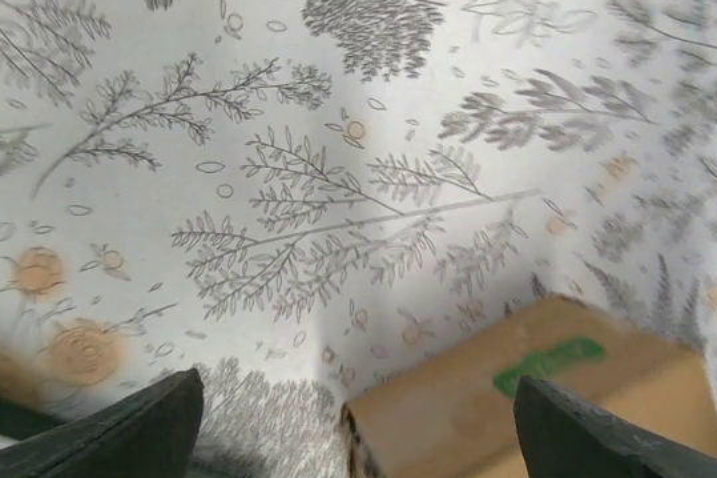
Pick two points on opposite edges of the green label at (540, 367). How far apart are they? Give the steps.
True size ~ 4.2 cm
Edges: (496, 388), (595, 342)
Size in pixels = sqrt((595 - 496)**2 + (388 - 342)**2) = 109 px
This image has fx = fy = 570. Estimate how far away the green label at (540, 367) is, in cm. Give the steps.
Distance = focal length * true size / size in pixels = 570 * 4.2 / 109 = 22.0 cm
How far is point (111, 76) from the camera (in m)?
0.23
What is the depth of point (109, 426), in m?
0.10
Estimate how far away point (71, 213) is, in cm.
23.3
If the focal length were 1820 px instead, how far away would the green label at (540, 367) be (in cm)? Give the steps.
Distance = focal length * true size / size in pixels = 1820 * 4.2 / 109 = 70.1 cm
